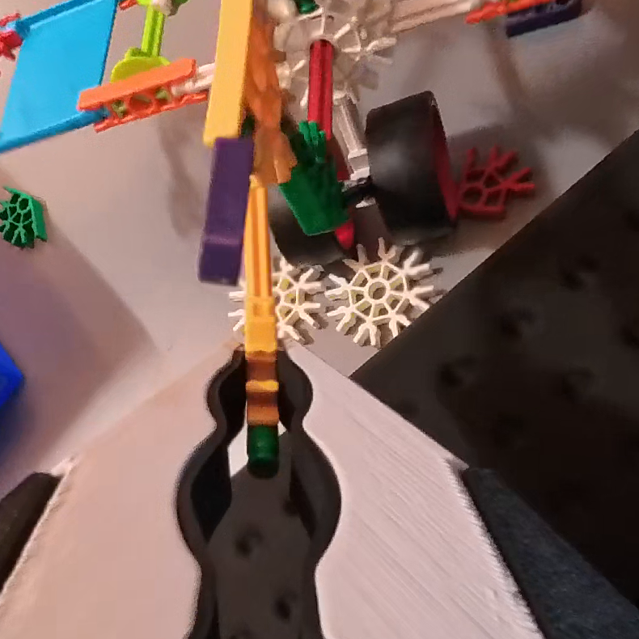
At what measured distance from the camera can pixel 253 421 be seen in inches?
4.86

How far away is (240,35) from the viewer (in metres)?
0.120

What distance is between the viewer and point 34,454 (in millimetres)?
268

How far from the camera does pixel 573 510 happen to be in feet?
0.575

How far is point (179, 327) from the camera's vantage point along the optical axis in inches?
10.24

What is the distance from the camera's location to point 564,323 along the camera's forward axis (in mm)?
191

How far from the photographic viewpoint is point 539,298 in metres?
0.196
